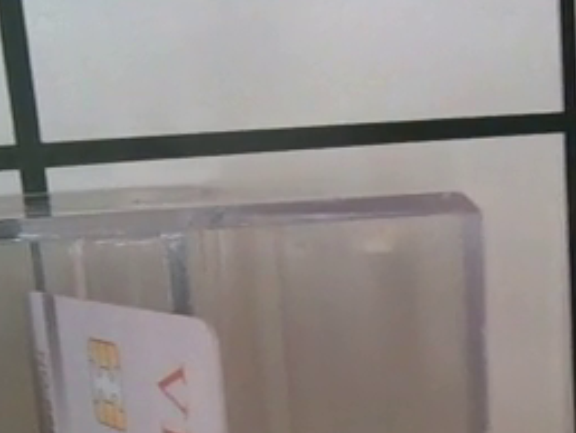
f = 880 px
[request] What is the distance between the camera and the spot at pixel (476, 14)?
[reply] Around 16.7 cm.
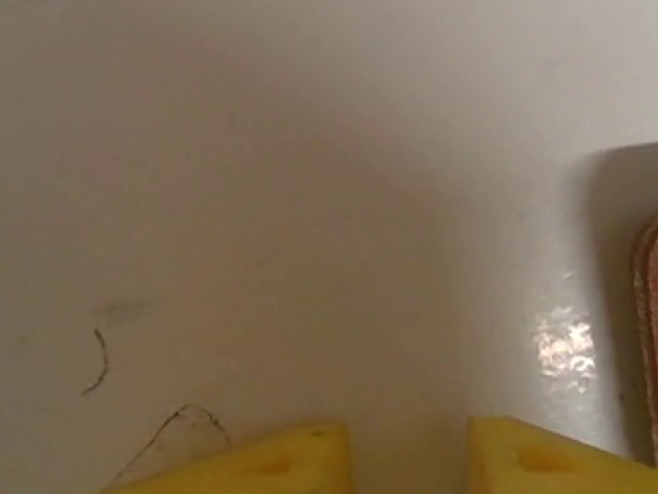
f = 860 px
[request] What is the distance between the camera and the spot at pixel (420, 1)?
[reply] Around 8.1 cm.
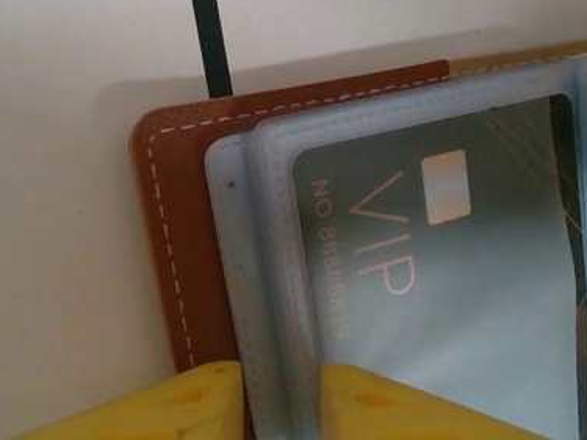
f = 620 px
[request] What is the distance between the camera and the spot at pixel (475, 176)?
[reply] Around 10.1 cm.
